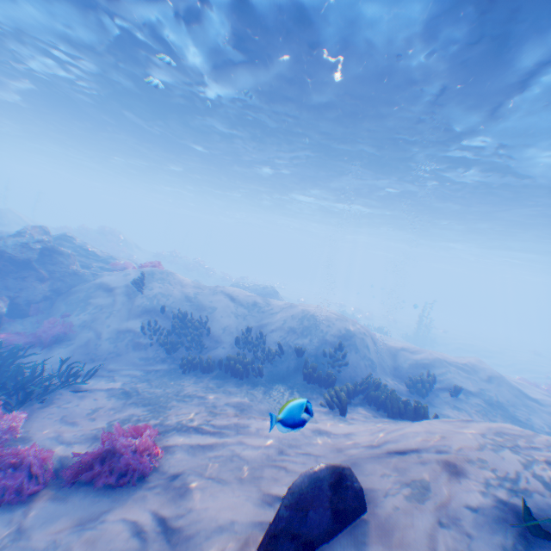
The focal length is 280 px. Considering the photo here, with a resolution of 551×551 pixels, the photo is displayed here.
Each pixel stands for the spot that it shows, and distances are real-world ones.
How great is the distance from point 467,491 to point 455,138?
14963 millimetres

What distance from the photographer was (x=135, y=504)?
168 inches

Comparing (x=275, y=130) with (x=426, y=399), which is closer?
(x=426, y=399)

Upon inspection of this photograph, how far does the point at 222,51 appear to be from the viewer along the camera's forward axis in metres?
10.9

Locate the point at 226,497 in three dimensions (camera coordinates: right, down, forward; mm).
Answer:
(-742, 3382, 4203)

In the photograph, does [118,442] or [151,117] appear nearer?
[118,442]

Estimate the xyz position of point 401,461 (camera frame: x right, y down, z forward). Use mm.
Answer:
(2057, 3039, 4492)

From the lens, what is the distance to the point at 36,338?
34.5 feet

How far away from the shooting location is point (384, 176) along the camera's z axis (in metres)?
20.4

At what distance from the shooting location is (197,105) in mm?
15742

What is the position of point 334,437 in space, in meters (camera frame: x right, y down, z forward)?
(1.32, 3.64, 6.18)

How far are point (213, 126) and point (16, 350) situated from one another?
52.2 feet

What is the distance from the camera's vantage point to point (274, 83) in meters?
12.3

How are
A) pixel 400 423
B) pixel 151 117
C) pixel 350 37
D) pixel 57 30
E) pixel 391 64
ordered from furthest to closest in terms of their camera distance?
pixel 151 117 > pixel 57 30 > pixel 391 64 > pixel 350 37 > pixel 400 423

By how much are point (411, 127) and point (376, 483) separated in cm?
1471

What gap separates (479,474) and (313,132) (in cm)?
1636

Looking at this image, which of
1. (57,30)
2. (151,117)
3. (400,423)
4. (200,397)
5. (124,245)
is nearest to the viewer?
(400,423)

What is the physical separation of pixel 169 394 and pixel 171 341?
303 centimetres

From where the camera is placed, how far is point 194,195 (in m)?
48.9

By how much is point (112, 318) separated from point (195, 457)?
28.7 ft

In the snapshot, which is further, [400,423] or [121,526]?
[400,423]

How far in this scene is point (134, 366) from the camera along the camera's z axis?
1042 centimetres

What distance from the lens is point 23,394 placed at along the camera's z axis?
745 centimetres
